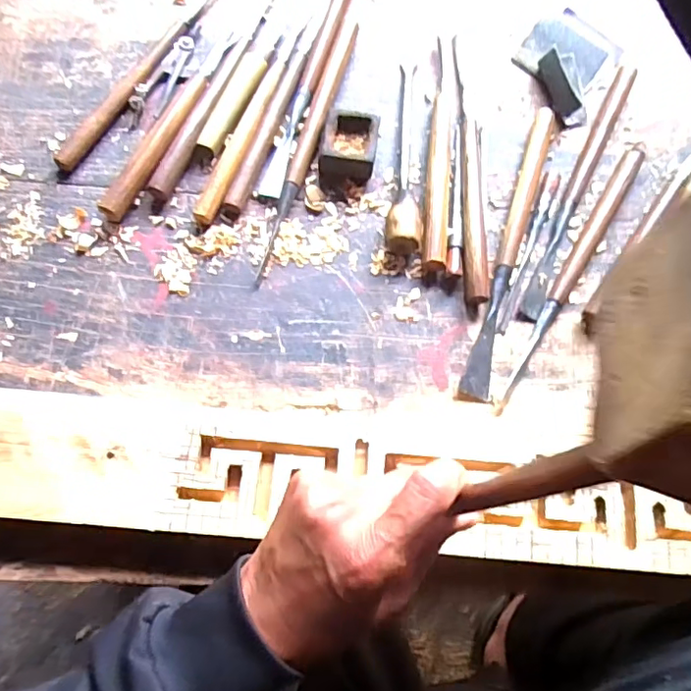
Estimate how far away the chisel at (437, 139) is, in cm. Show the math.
Opposite edges: (445, 35), (433, 272)
Actual size ≈ 20.1 cm
Size in pixels = sqrt((445 - 433)^2 + (272 - 35)^2) = 237 px
Focal length ≈ 560 px
Depth = focal length * actual size / size in pixels = 560 * 20.1 / 237 = 47.5 cm
